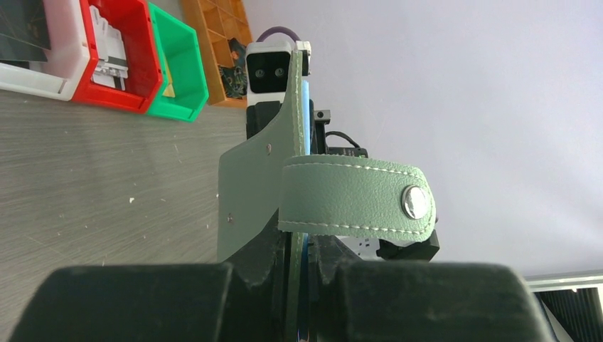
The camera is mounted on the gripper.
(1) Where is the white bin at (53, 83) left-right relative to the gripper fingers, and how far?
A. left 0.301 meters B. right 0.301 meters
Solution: A
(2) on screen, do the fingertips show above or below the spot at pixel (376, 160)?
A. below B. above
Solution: A
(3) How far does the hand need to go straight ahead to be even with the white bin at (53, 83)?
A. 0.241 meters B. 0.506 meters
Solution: A
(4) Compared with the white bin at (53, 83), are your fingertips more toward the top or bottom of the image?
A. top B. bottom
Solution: B
